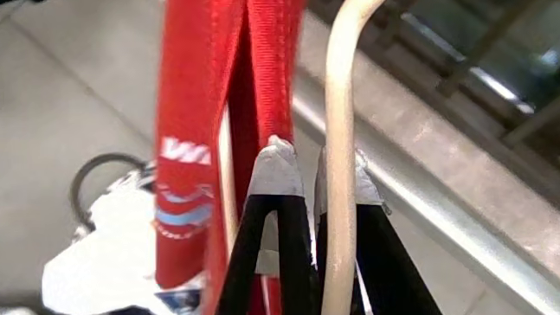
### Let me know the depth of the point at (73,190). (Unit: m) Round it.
It's roughly 1.17 meters from the lens.

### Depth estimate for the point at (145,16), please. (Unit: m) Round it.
1.32 meters, roughly.

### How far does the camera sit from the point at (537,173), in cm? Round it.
The depth is 92 centimeters.

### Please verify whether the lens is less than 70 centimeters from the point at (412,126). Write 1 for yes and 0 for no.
0

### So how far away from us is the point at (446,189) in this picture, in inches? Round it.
Somewhere near 38 inches.

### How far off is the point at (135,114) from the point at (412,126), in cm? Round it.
It comes to 61 centimeters.

